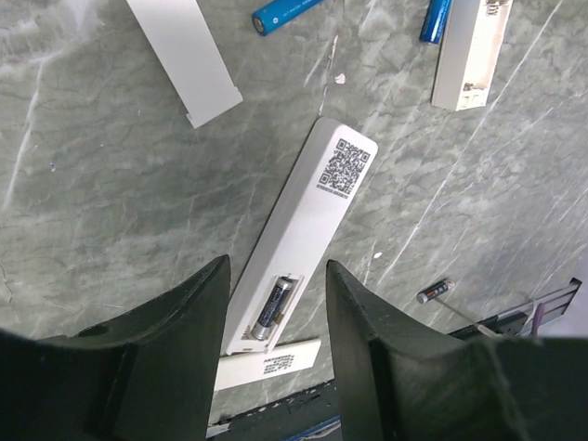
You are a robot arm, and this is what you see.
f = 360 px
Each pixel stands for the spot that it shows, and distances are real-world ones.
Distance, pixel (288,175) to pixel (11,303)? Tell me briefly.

~14.5 cm

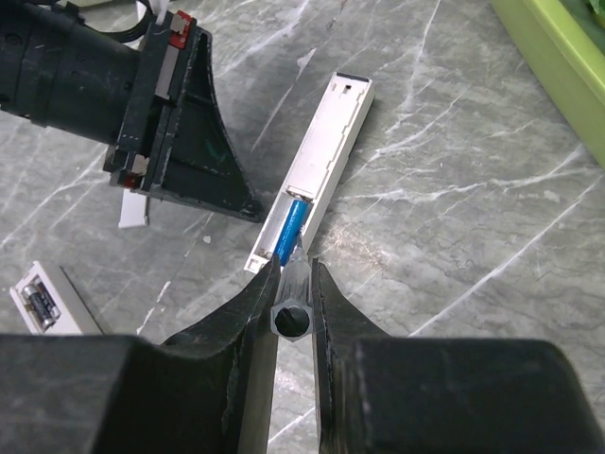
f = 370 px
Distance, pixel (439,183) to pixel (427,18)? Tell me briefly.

~13.2 cm

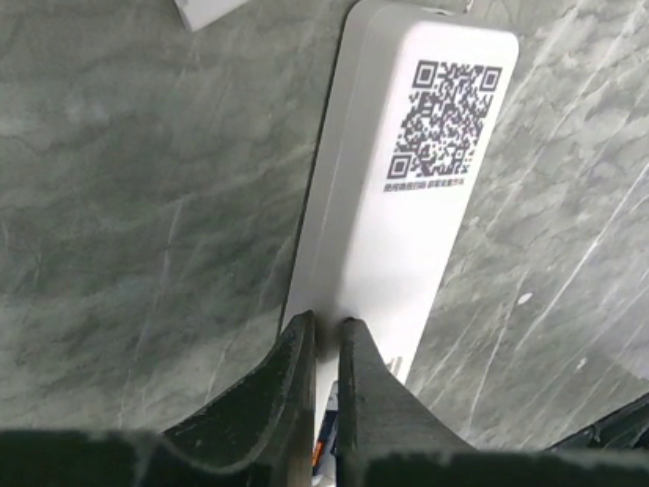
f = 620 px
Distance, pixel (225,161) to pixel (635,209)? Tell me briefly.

~20.2 cm

